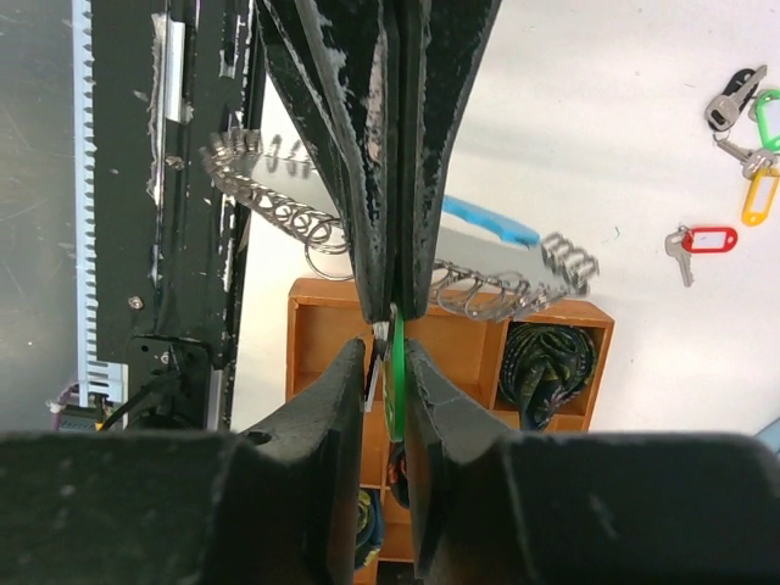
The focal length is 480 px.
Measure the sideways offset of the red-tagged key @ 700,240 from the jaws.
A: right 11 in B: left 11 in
A: right 11 in
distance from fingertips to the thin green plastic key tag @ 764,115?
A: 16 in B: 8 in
A: 16 in
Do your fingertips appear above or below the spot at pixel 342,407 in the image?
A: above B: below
A: above
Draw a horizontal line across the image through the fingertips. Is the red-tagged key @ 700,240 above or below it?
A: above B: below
A: above
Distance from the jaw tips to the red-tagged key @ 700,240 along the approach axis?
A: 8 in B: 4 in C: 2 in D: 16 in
A: 8 in
